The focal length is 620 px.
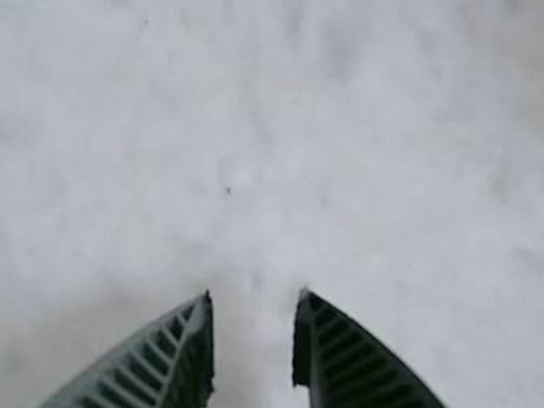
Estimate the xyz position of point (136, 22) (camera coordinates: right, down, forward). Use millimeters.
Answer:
(-37, -50, 170)

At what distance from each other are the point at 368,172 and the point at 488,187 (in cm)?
2.9

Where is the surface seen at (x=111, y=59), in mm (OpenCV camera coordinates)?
(-44, -40, 168)

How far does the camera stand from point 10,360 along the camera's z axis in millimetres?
151

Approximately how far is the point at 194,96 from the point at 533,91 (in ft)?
0.29

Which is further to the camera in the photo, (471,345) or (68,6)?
(68,6)

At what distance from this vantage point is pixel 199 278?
15.3cm

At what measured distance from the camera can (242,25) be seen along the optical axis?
0.17 m

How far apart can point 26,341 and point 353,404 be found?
9.2 cm

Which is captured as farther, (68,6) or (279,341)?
(68,6)

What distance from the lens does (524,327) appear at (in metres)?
0.15

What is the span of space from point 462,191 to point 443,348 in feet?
0.13

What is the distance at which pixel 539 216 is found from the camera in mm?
154

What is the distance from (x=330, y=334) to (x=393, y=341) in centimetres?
4.0

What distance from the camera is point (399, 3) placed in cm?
16.8

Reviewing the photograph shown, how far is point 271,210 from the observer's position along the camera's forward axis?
0.16m

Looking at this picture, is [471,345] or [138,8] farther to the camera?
[138,8]

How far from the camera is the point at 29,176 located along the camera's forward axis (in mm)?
161

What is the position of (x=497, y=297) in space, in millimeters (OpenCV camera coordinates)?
(53, 22, 150)

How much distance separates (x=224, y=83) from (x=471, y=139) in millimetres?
65

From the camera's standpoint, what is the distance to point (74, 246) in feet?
0.51
